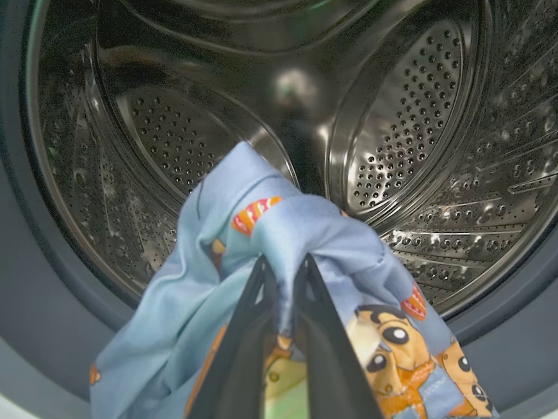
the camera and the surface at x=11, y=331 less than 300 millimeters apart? yes
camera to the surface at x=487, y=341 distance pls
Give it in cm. about 18.9 centimeters
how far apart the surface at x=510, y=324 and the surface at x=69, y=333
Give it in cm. about 24.4 centimeters
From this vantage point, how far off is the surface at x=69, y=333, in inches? about 5.8 inches
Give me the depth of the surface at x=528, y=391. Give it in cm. about 15.6 centimeters
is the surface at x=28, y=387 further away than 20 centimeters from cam no
